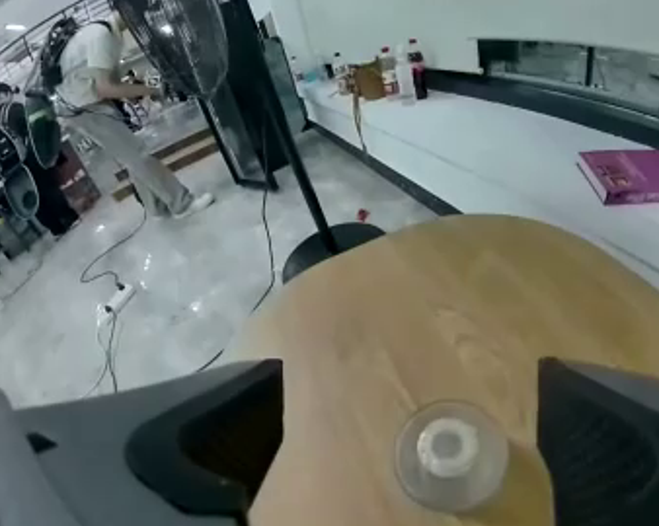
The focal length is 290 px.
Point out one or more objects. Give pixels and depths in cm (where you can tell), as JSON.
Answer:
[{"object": "pink book", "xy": [642, 176], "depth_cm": 34.4}, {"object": "container", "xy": [449, 456]}]

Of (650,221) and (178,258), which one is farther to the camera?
(178,258)

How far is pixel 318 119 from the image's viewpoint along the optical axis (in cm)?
205.6

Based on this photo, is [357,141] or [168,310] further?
[357,141]

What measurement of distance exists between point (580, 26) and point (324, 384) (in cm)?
82.8

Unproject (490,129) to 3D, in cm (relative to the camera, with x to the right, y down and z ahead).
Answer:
(46.0, -38.9, 72.0)

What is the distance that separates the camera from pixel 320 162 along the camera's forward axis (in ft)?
5.975

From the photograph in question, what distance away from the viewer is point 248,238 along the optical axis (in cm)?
143.6

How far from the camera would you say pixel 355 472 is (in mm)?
224

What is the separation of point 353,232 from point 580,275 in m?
0.912

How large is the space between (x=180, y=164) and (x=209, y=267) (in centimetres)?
179.3

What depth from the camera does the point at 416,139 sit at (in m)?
0.962

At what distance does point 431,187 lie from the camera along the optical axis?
1.027m

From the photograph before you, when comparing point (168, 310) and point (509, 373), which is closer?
point (509, 373)

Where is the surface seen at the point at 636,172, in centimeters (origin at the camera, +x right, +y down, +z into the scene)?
(57.7, -15.9, 35.6)

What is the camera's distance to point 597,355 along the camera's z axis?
0.200 metres

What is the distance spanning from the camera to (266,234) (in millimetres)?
1417

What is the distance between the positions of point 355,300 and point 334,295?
0.103 feet
